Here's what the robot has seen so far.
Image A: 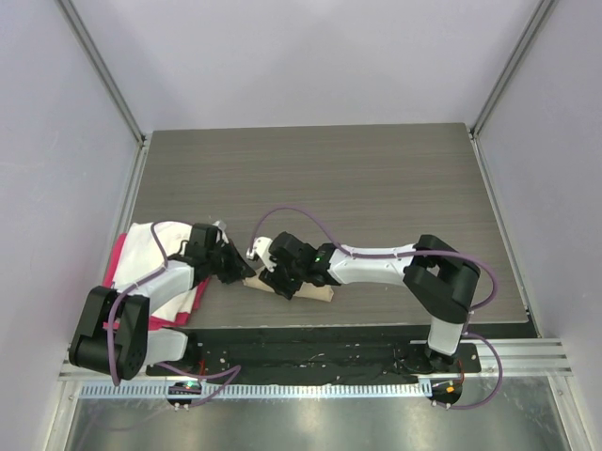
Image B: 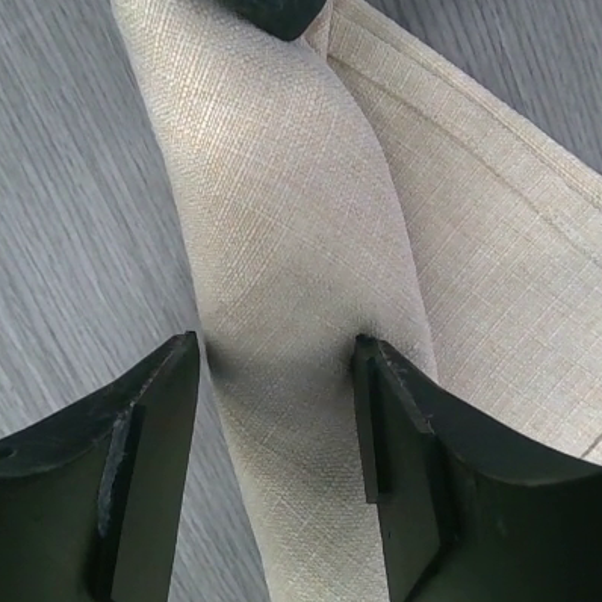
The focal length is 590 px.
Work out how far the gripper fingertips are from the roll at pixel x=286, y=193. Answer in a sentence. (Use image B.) The distance from the fingertips to the roll at pixel x=286, y=193 is 0.044 m.
